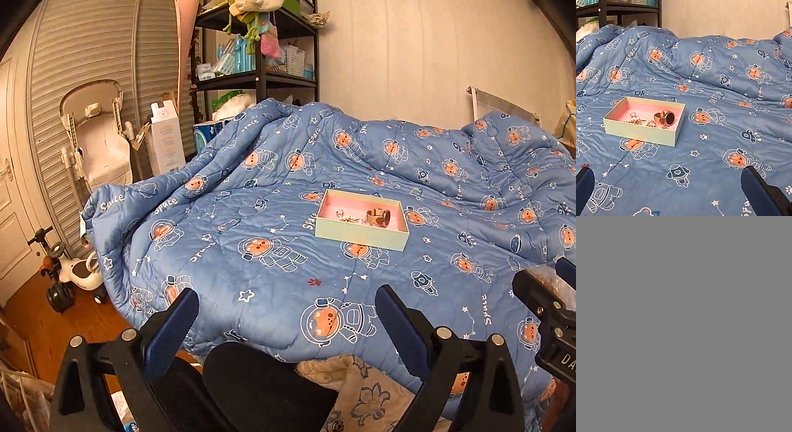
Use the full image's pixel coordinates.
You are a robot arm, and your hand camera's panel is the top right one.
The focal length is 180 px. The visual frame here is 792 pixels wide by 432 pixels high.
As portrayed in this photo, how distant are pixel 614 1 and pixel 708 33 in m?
0.838

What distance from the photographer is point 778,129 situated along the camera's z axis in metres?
0.477

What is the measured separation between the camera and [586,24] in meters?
0.983

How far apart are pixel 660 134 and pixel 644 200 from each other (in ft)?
0.588

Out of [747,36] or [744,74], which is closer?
[744,74]

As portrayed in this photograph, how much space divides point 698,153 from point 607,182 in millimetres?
215

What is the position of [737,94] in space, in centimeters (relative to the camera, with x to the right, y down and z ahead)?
(22.3, -5.8, 73.6)

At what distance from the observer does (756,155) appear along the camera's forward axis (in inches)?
16.77

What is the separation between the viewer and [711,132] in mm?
498

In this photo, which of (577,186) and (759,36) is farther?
(759,36)

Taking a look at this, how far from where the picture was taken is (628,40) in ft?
2.414

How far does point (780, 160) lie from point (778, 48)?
651mm

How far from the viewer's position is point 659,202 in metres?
0.286

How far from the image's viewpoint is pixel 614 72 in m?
0.712

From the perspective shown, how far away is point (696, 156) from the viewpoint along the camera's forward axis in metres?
0.409

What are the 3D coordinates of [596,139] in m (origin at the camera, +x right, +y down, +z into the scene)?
(-0.227, 0.082, 0.431)

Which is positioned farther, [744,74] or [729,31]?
[729,31]

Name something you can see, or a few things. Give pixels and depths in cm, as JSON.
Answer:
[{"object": "shallow pale green box", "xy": [644, 128], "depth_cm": 43.5}, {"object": "rose-gold watch", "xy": [666, 119], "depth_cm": 51.2}]
